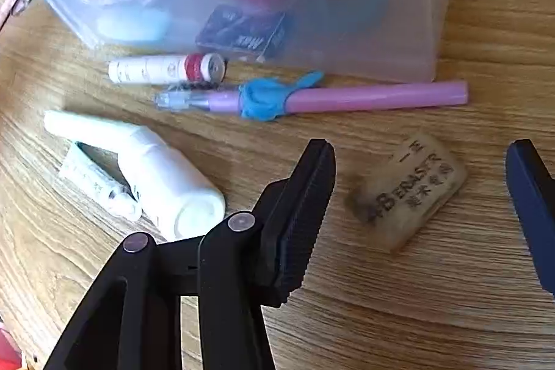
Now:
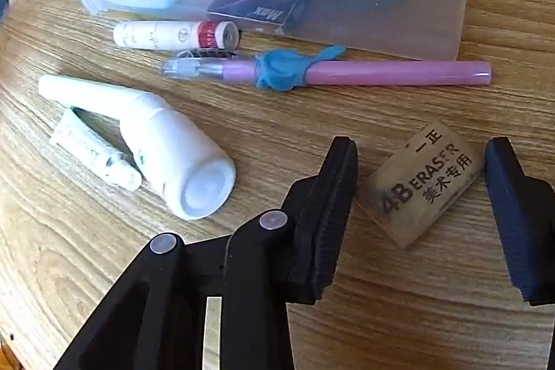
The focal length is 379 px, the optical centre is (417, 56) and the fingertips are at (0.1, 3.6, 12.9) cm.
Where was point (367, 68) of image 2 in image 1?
[344, 94]
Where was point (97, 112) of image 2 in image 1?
[99, 147]
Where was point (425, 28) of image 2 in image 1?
[400, 49]
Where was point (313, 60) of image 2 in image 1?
[293, 89]
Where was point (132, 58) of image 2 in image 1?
[129, 92]
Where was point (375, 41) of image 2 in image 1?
[353, 63]
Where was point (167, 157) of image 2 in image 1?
[161, 189]
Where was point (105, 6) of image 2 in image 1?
[101, 40]
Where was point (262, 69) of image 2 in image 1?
[245, 100]
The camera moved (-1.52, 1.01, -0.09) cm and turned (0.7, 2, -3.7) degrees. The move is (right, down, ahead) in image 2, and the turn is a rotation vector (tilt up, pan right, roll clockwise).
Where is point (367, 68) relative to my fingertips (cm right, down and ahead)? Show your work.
In image 1: (344, 94)
Lens distortion: small
Corrected for the turn = (344, 94) rotated by (-0.7, -2, 3.7) degrees = (328, 94)
Disparity in x = 328 - 367 = -39 px
Pixels from centre = 328 - 417 = -89 px
Depth = (focal length × move right - pixels from centre × move ahead) / disparity = (379 × (-1.52) - (-89) × (-0.09)) / (-39) = (-576.08 - 8.01) / (-39) = -584.09 / (-39) = 15.0 cm
Right of the camera = (x - centre x) × depth / focal length = (367 - 417) × 15.0 / 379 = -2.0 cm
Down from the camera = (y - centre y) × depth / focal length = (68 - 56) × 15.0 / 379 = 0.5 cm
Offset = (right, down, depth) - fingertips = (-2.0, 0.5, 15.0) - (0.1, 3.6, 12.9) = (-2.1, -3.1, 2.1) cm
Would the fingertips close on that exact spot? no
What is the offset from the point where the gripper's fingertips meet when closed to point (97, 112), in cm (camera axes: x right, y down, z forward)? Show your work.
In image 1: (99, 147)
Lens distortion: too large to triangulate
Estimated depth ≈ 13.8 cm
Right of the camera ≈ -16.1 cm
Down from the camera ≈ 2.8 cm
Offset = (right, down, depth) - fingertips = (-16.1, 2.8, 13.8) - (0.1, 3.6, 12.9) = (-16.2, -0.8, 0.9) cm
Would the fingertips close on that exact spot? no
